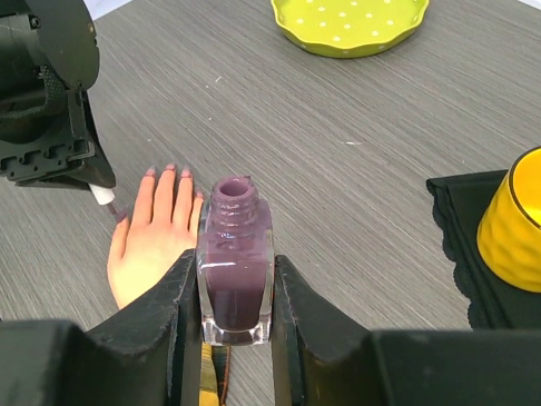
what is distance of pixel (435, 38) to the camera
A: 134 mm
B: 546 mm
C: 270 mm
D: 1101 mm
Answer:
B
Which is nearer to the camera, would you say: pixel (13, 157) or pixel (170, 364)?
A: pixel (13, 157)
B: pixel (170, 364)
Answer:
B
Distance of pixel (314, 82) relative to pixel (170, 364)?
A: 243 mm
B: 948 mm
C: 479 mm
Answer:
C
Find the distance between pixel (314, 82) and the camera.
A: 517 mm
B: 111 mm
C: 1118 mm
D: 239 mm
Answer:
A
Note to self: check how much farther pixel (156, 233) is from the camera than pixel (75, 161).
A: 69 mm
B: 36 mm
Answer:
A
